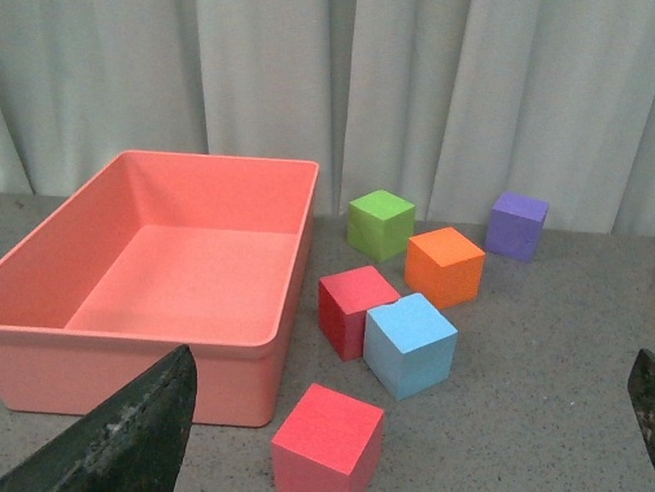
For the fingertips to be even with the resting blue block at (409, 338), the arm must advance 26.6 centimeters.
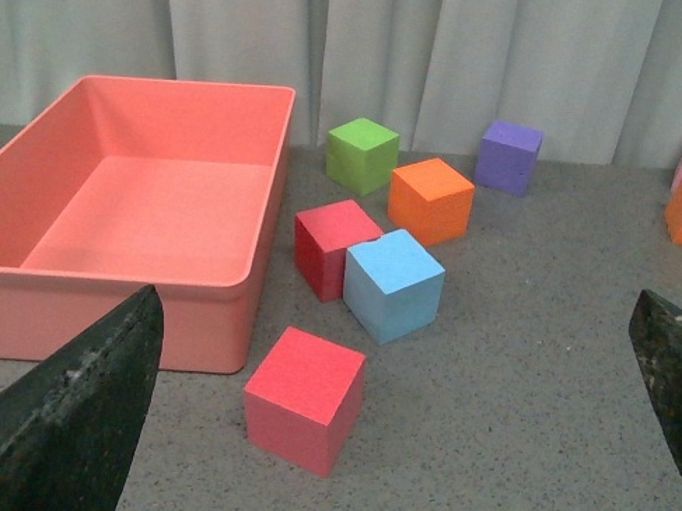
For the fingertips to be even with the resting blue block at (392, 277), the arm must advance 26.6 centimeters.
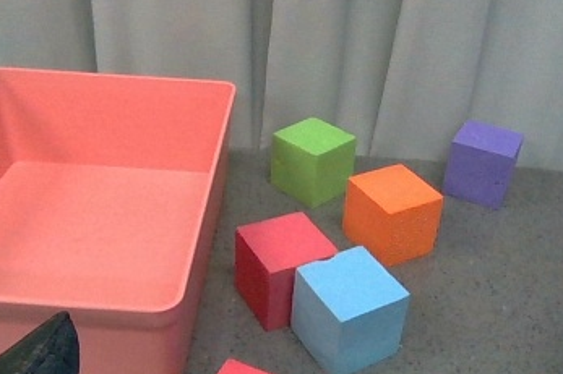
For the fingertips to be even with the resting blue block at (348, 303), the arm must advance 26.6 centimeters.
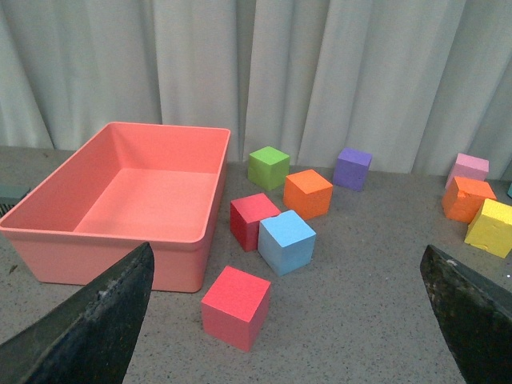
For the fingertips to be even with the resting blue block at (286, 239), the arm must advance 26.2 centimeters.
